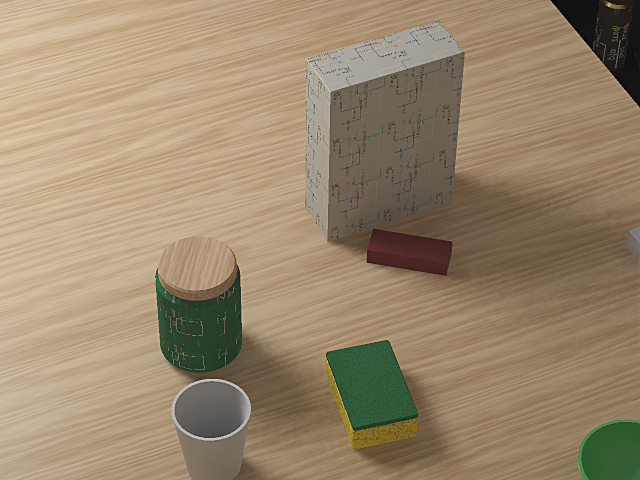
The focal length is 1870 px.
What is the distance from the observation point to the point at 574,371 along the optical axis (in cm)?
198.0

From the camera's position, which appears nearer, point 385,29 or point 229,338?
point 229,338

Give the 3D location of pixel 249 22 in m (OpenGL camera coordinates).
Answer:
(-0.090, 0.277, -2.384)

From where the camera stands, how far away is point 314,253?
6.881 feet

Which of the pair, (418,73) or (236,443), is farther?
(418,73)

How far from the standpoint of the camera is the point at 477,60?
233.6cm

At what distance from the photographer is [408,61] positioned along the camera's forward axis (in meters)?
1.987

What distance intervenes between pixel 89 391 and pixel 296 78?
21.49 inches

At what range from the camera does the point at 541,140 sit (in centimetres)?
223.3

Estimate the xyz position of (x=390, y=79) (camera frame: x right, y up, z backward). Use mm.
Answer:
(74, 169, -1977)

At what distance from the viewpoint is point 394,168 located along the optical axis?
6.808 ft

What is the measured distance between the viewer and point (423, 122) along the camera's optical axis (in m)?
2.045

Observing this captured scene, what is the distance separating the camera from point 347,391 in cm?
190.9

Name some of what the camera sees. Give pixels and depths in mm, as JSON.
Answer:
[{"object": "sponge", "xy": [371, 394], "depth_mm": 1907}, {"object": "box", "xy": [382, 129], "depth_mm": 2024}]

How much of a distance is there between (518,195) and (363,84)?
29.5cm

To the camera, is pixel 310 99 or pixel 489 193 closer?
pixel 310 99

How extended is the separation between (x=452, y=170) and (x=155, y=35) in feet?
1.534

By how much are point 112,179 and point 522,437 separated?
586 millimetres
